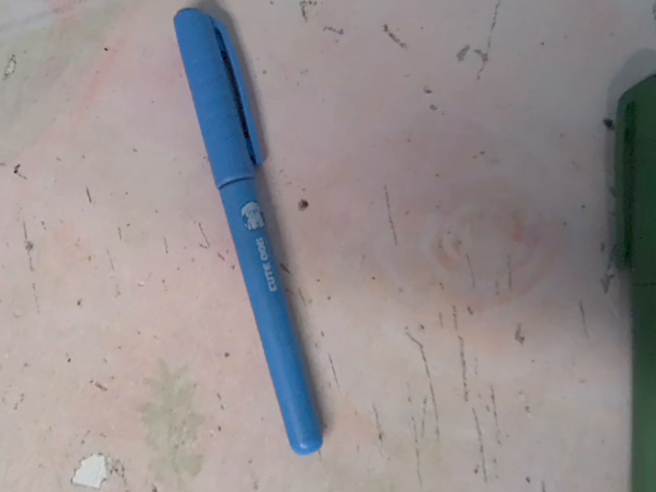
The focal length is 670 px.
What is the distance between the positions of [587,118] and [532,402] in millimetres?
82

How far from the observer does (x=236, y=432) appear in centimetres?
21.3

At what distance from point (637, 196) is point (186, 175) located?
136mm

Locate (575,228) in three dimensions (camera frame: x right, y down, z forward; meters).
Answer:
(0.072, -0.005, 0.219)

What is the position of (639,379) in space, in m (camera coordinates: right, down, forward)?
(0.084, 0.034, 0.207)

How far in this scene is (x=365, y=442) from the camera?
0.212m

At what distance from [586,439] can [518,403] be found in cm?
2.0

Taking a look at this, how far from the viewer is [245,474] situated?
21.2 centimetres

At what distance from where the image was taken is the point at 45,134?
0.226 meters

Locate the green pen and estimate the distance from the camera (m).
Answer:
[654, 342], 0.206 m

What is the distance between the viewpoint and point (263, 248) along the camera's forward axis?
0.689 ft

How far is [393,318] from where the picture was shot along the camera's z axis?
0.216 m

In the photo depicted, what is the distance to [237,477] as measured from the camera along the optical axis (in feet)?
0.695

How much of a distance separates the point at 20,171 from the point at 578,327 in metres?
0.187

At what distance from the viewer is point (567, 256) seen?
0.715 feet
